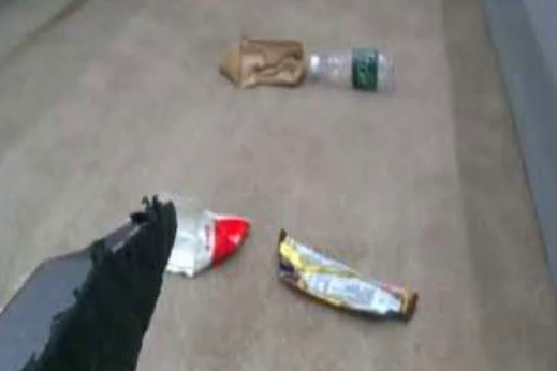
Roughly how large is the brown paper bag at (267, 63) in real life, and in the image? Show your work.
Real span ~ 18.2 cm
Edge pixels: (221, 63), (306, 63)
Apparent span = 306 - 221 = 85 px
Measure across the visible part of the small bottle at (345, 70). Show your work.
Real span ~ 18.1 cm
Edge pixels: (308, 70), (392, 70)
Apparent span = 392 - 308 = 84 px
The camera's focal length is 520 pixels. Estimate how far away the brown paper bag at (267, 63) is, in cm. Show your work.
Depth = focal length * real span / apparent span = 520 * 18.2 / 85 = 111.3 cm
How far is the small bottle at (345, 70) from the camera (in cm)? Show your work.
Depth = focal length * real span / apparent span = 520 * 18.1 / 84 = 112.0 cm
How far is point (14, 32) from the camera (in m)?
1.215
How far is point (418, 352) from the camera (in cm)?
65.0
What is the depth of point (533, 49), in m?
0.878
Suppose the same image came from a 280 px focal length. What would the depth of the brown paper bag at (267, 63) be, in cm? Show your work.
Depth = focal length * real span / apparent span = 280 * 18.2 / 85 = 60.0 cm
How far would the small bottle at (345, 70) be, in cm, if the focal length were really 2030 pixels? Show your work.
Depth = focal length * real span / apparent span = 2030 * 18.1 / 84 = 437.4 cm
